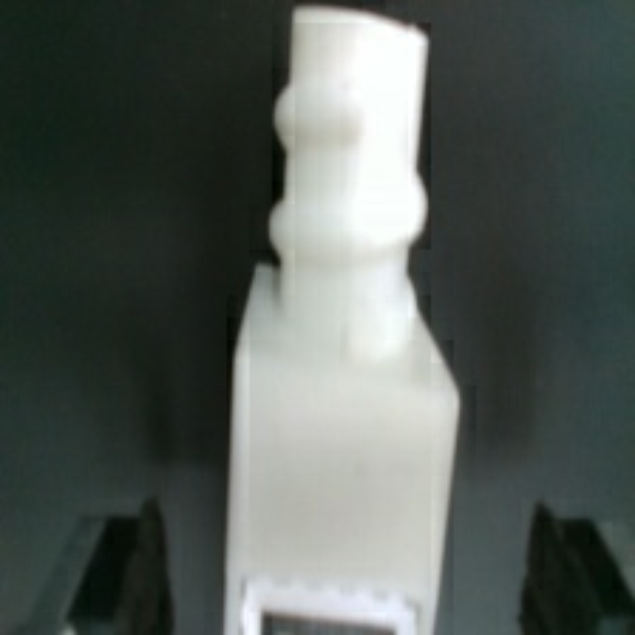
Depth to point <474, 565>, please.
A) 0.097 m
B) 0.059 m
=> A
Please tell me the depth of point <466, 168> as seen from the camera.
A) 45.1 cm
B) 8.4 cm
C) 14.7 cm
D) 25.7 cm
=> B
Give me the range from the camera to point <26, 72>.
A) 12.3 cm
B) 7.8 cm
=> B
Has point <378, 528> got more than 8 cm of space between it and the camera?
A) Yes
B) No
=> B
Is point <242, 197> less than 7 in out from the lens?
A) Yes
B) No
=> A
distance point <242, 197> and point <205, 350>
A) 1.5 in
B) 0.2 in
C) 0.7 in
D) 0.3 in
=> C
